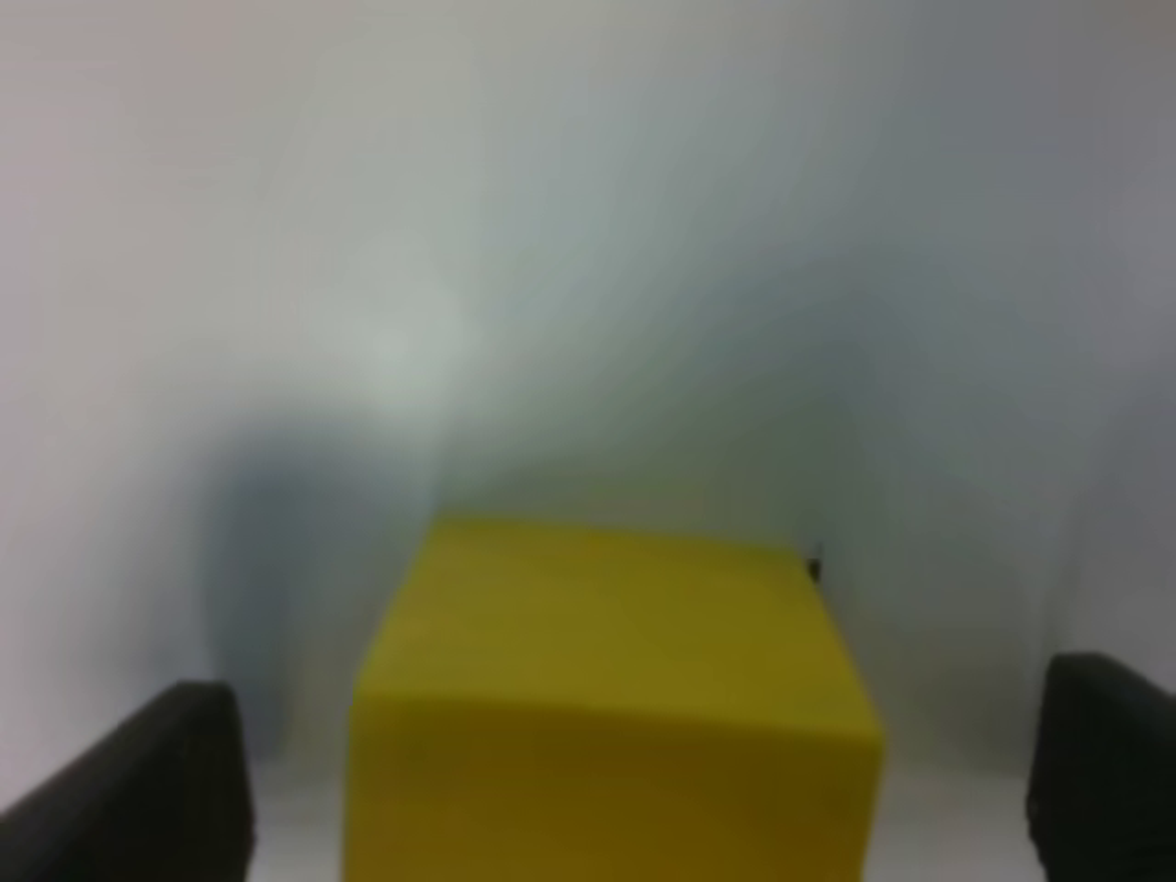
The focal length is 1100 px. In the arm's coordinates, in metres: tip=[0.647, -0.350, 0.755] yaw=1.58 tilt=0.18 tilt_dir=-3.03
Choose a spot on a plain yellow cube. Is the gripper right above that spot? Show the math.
Plain yellow cube: pixel (605, 717)
Where the gripper would land: (627, 732)
Gap right in the picture ≈ -0.002 m
Gap up in the picture ≈ 0.016 m
Picture right, in the arm's axes = (cos(yaw), sin(yaw)) = (cos(1.58), sin(1.58)) = (-0.009, 1.000)
Picture up, in the arm's axes = (-sin(yaw), cos(yaw)) = (-1.000, -0.009)
Move = gap right × picture right + gap up × picture up = -0.002 × (-0.009, 1.000) + 0.016 × (-1.000, -0.009) = (-0.016, -0.002) m
New position = tip + move = (0.647, -0.350) + (-0.016, -0.002) = (0.631, -0.352) m
Length of the move = √((-0.016)² + (-0.002)²) = 0.016 m
Lined up (within 0.02 m)? 0.016 < 0.02, so yes
